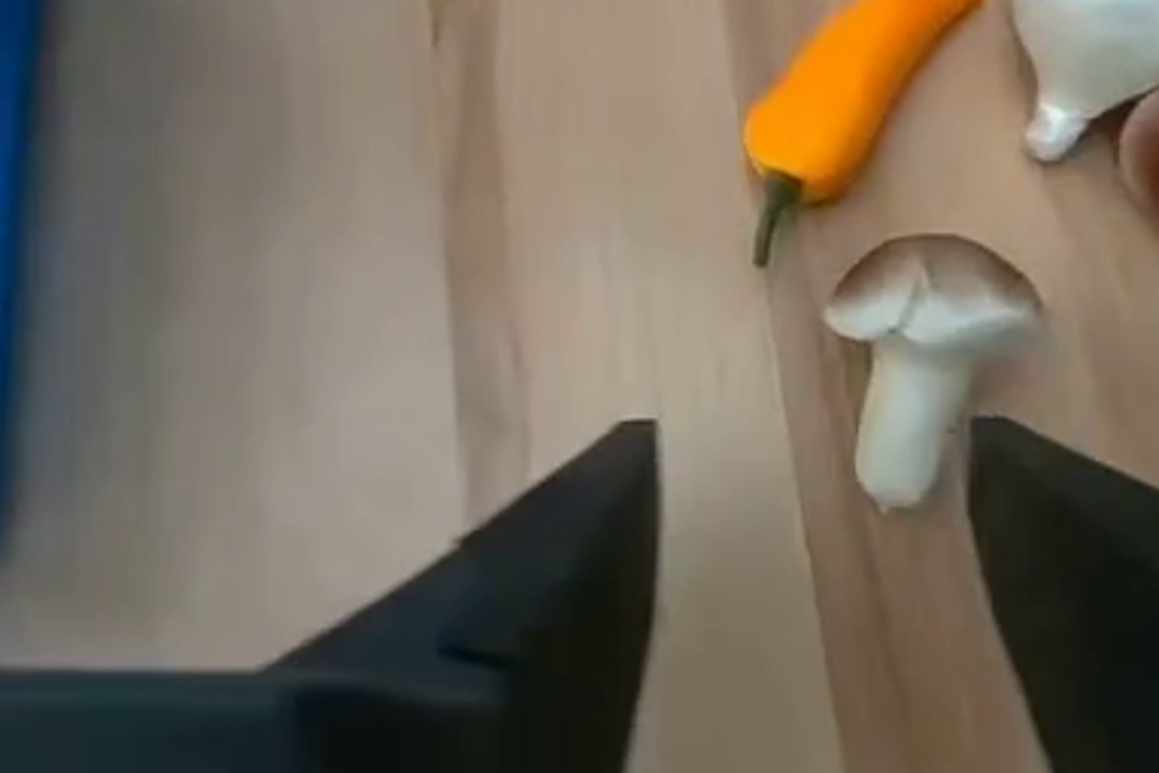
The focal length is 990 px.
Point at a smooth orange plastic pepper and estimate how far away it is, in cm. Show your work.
Pixel: (863, 65)
Edges: (789, 61), (881, 126)
Size in pixels = √((881 - 789)² + (126 - 61)²) = 113 px
Physical size ≈ 1.7 cm
Distance = focal length · physical size / size in pixels = 990 · 1.7 / 113 = 14.9 cm
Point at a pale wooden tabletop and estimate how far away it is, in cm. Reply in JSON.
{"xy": [350, 210], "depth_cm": 14.9}
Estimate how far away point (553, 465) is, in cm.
13.9
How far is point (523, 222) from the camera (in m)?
0.149
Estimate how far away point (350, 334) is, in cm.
14.3
